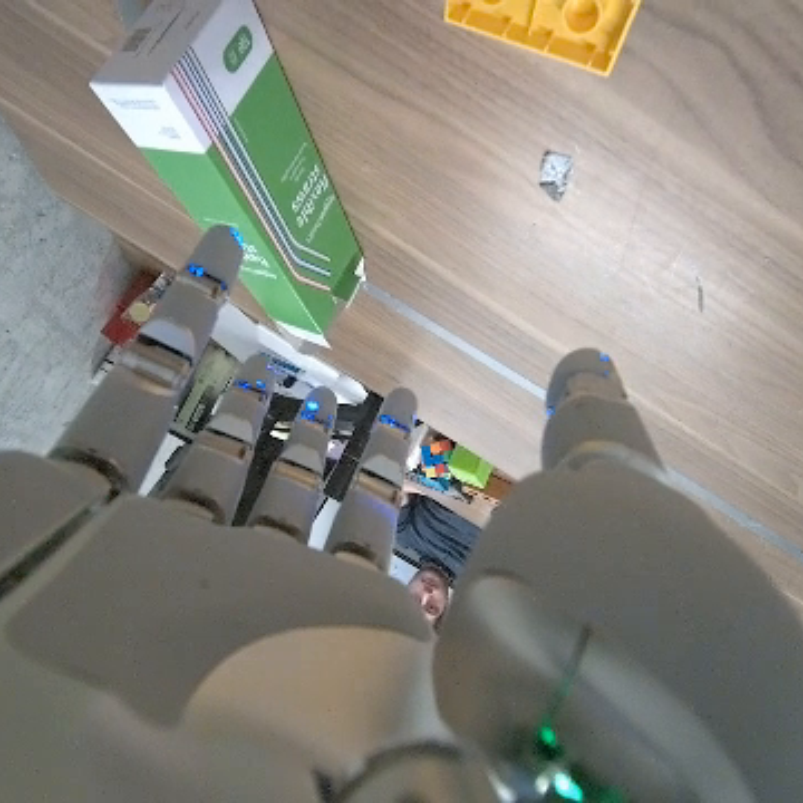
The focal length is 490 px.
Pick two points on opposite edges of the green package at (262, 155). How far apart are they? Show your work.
True size ≈ 8.9 cm
Endpoints: (189, 213), (305, 122)
Size in pixels = √((305 − 189)² + (213 − 122)²) = 147 px
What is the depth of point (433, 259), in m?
0.370
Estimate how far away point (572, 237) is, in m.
0.287
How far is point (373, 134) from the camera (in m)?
0.294
